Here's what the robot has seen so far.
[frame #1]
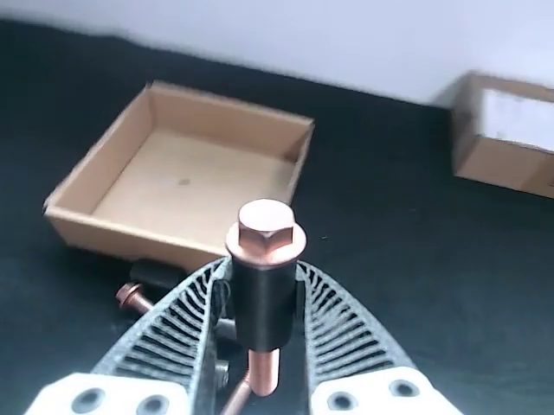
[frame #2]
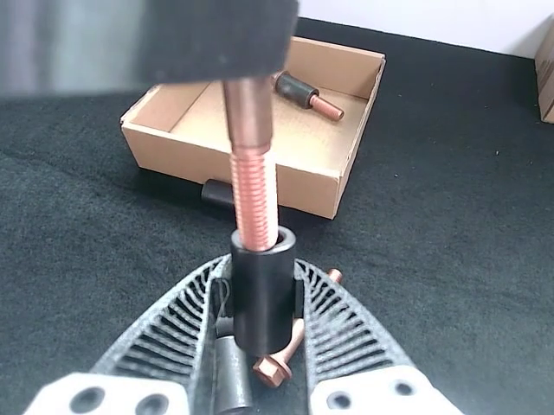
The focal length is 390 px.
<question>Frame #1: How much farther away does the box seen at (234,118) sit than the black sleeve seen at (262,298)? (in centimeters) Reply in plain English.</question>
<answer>Just about 25.0 centimeters.</answer>
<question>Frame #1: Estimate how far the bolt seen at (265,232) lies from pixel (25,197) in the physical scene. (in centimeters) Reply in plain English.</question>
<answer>approx 31.1 centimeters</answer>
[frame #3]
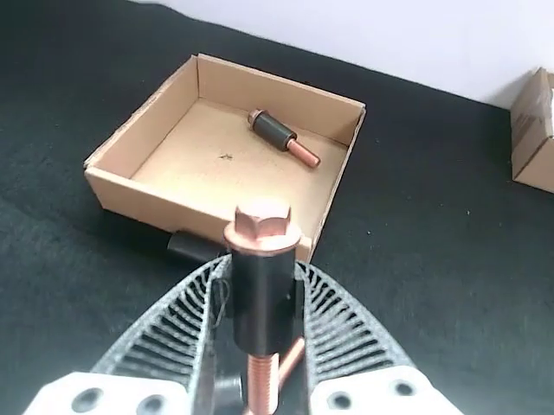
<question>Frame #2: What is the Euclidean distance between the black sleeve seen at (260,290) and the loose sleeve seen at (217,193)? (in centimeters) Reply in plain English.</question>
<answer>It comes to 16.6 centimeters.</answer>
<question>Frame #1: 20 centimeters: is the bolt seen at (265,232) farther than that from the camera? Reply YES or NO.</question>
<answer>NO.</answer>
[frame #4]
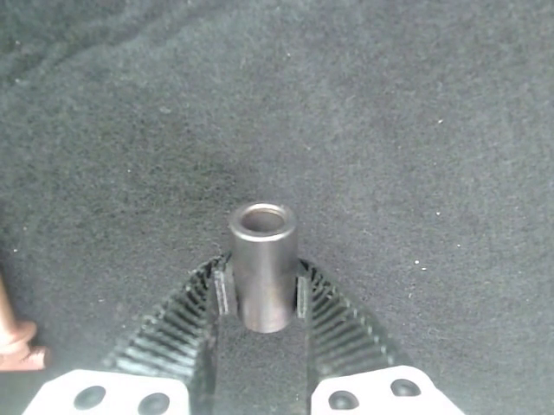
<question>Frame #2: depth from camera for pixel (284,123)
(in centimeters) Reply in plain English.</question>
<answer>34.3 centimeters.</answer>
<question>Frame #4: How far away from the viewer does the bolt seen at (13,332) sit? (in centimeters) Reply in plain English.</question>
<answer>I'd estimate 15.0 centimeters.</answer>
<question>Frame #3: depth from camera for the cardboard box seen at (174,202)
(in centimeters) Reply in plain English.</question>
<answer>It's about 25.1 centimeters away.</answer>
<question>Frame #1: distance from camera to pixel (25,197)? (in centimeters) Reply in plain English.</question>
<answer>That's 33.5 centimeters.</answer>
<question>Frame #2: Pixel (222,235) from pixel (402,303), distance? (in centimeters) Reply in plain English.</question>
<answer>roughly 12.4 centimeters</answer>
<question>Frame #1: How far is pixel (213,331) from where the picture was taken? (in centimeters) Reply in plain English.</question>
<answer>Somewhere near 10.3 centimeters.</answer>
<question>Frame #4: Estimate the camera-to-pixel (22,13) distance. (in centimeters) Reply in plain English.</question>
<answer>About 12.0 centimeters.</answer>
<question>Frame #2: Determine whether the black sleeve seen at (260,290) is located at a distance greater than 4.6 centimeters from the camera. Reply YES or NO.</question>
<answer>YES.</answer>
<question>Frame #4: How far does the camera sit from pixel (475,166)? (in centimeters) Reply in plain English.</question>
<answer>It's about 13.3 centimeters away.</answer>
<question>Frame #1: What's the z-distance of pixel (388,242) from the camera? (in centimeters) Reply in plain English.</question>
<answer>About 32.2 centimeters from the camera.</answer>
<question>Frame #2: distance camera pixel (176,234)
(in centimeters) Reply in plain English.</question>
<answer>It's 27.3 centimeters away.</answer>
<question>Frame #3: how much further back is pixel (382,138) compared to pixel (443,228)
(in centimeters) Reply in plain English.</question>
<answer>Pixel (382,138) is farther by 6.3 centimeters.</answer>
